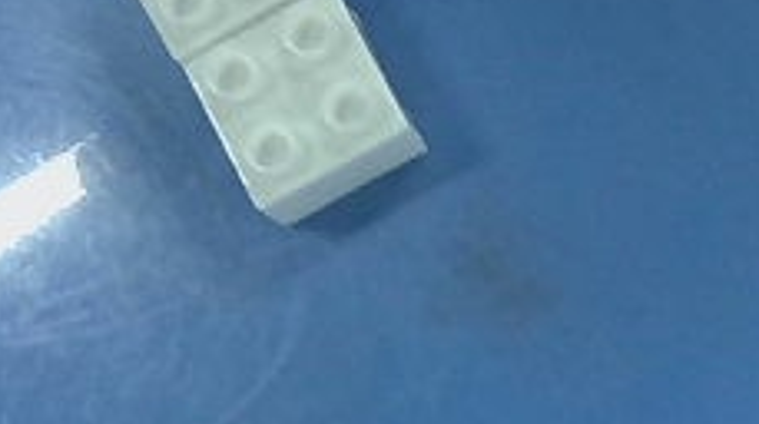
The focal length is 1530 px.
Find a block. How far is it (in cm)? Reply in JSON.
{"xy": [293, 94], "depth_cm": 28.2}
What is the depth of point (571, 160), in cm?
29.5
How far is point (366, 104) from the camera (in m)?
0.28
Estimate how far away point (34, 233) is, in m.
0.30
